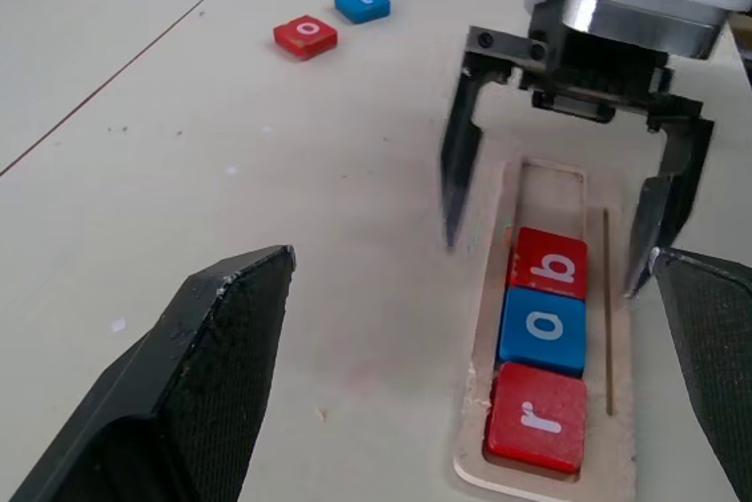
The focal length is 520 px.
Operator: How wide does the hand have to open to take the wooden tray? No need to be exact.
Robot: 6 centimetres
